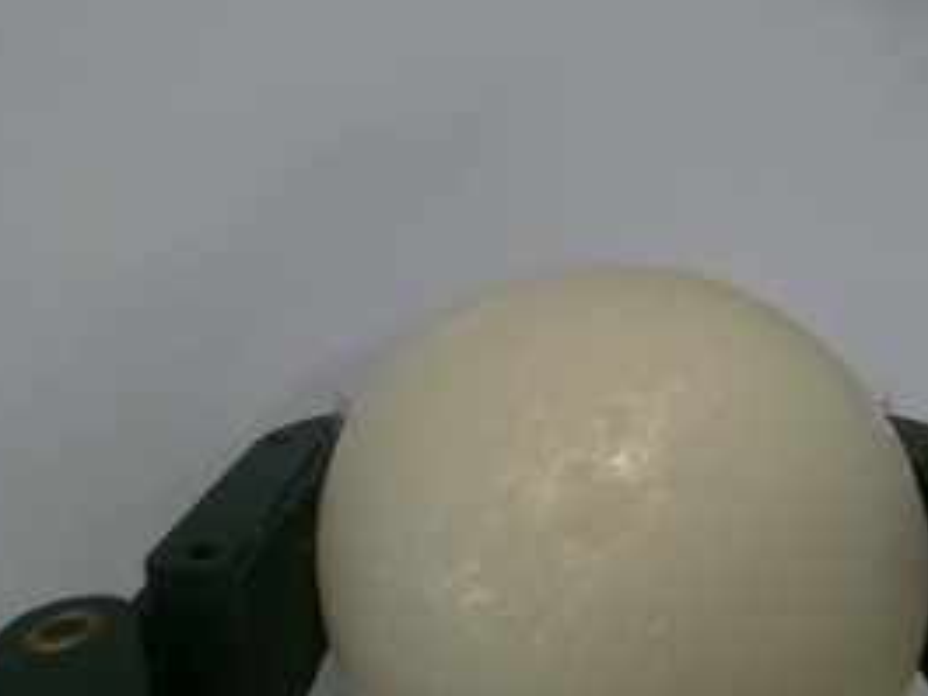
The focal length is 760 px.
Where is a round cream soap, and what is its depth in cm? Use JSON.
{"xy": [621, 550], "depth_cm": 6.8}
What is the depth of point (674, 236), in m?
0.141
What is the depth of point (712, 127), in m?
0.152
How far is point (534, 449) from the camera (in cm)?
7.3
